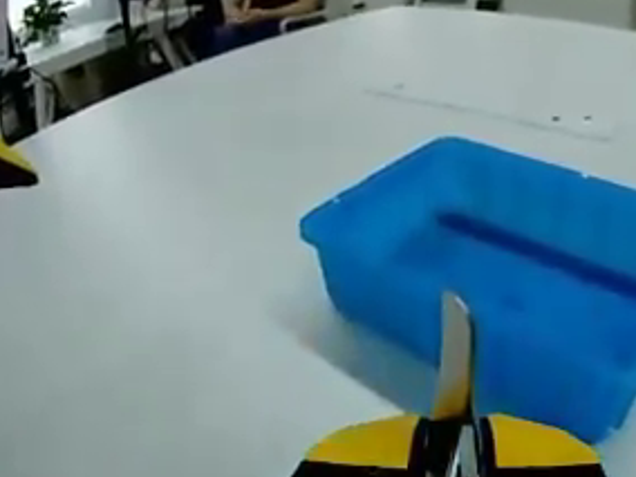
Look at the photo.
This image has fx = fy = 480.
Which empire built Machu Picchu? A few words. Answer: The Inca Empire
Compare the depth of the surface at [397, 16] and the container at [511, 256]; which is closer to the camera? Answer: The container at [511, 256]
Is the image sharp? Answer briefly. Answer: No, it's rather blurry
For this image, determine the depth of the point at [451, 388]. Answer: 8.7 centimetres
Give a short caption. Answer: Robot gripper near a tabletop bin
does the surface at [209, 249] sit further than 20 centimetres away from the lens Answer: Yes
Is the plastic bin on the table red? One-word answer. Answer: Blue
